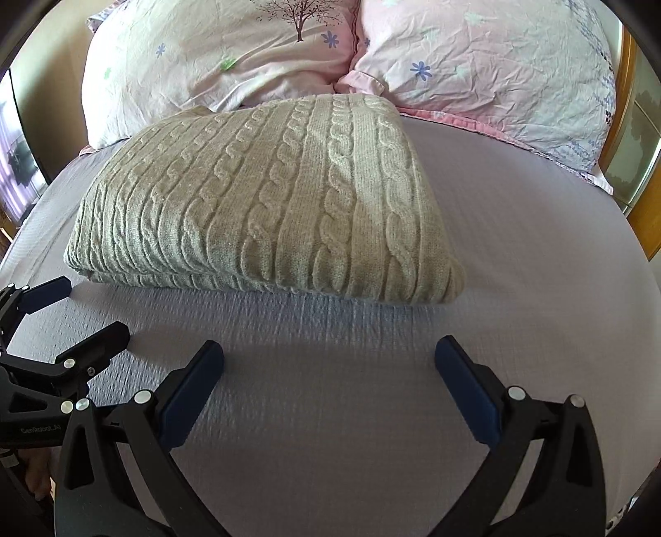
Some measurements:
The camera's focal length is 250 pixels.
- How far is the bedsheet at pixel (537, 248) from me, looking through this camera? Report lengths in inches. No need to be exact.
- About 6 inches
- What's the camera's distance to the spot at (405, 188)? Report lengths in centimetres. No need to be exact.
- About 11 centimetres
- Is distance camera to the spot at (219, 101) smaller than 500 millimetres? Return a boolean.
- True
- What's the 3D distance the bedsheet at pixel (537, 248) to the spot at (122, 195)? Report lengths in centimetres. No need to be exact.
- About 29 centimetres
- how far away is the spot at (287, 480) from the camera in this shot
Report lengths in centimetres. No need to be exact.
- About 8 centimetres
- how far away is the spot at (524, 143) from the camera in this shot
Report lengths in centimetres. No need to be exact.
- About 26 centimetres
